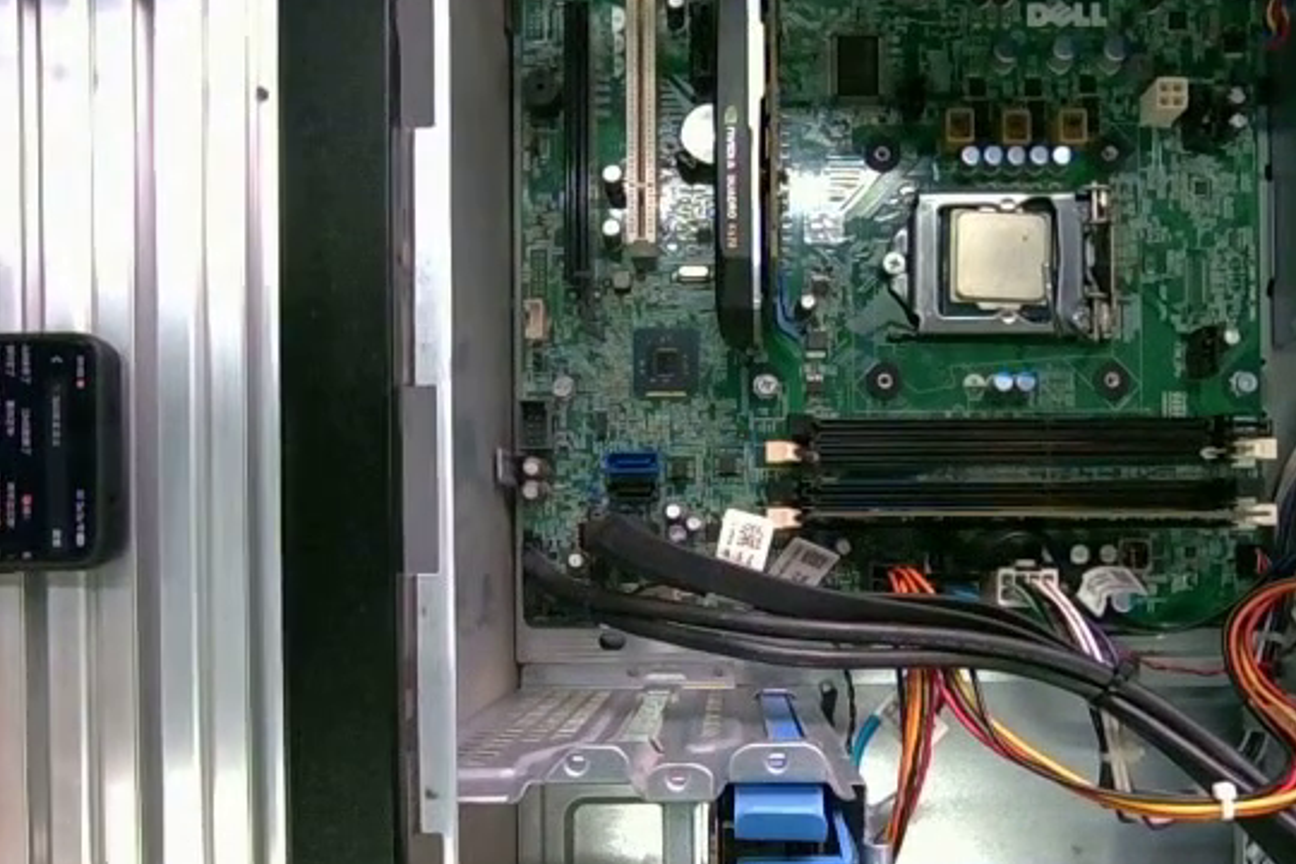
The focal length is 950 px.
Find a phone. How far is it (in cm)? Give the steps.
Position in the image: (39, 411)
Edges: (40, 334), (40, 569)
Size in the image = 569 - 334 = 235 px
True size: about 7.9 cm
Depth = focal length * true size / size in the image = 950 * 7.9 / 235 = 31.9 cm
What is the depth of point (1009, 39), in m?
0.308
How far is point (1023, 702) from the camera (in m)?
0.329
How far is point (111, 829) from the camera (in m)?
0.330
